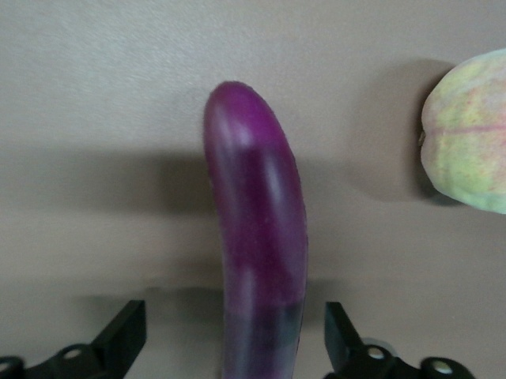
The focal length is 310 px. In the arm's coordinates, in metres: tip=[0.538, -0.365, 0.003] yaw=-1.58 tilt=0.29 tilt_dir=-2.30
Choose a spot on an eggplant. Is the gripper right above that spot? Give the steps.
Eggplant: pixel (257, 238)
Spot straight below the gripper: (236, 308)
Error right in the picture ~ 0.004 m
Error up in the picture ~ 0.056 m
Picture right, in the arm's axes = (cos(yaw), sin(yaw)) = (cos(-1.58), sin(-1.58)) = (-0.009, -1.000)
Picture up, in the arm's axes = (-sin(yaw), cos(yaw)) = (1.000, -0.009)
Move = error right * picture right + error up * picture up = 0.004 * (-0.009, -1.000) + 0.056 * (1.000, -0.009) = (0.056, -0.005) m
New position = tip + move = (0.538, -0.365) + (0.056, -0.005) = (0.594, -0.370) m
Length of the move = sqrt(0.056**2 + (-0.005)**2) = 0.056 m
Lined up (within 0.02 m)? 0.056 >= 0.02, so no
